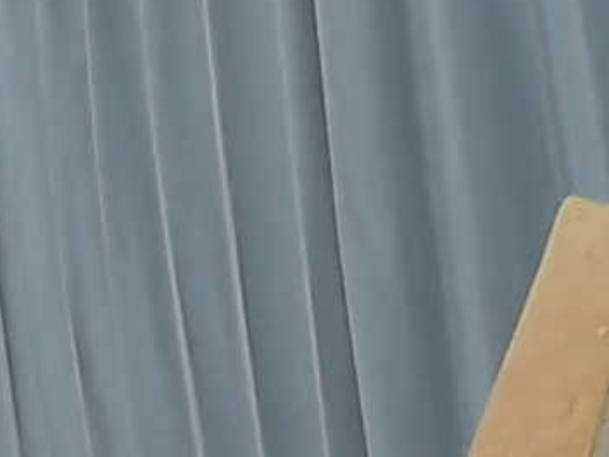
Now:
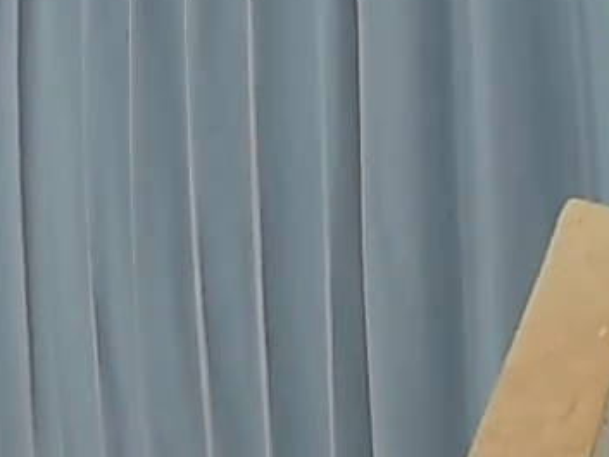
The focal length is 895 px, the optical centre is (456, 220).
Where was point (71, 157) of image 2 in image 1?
[38, 189]
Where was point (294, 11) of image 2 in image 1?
[252, 22]
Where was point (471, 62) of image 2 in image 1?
[433, 57]
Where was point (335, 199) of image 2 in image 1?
[308, 204]
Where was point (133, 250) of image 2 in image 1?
[109, 276]
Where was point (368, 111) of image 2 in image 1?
[334, 114]
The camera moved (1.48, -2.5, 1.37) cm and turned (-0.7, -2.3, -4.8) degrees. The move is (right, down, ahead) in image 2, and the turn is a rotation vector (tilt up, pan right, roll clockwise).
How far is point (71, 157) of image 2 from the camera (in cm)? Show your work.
In image 1: (38, 189)
Lens distortion: too large to triangulate
Depth ≈ 196.5 cm
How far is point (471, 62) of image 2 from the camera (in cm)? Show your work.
In image 1: (433, 57)
Lens distortion: small
Without the rotation = (433, 57) rotated by (0.7, 2.3, 4.8) degrees = (483, 46)
Shift in y = 46 − 62 = -16 px
Pixels from centre = 46 − 220 = -174 px
Depth = (focal length × move down − pixels from centre × move ahead) ÷ shift = (895 × (-2.5) − (-174) × 1.37) ÷ (-16) = (-2237.5 − (-238.38)) ÷ (-16) = -1999.12 ÷ (-16) = 124.9 cm
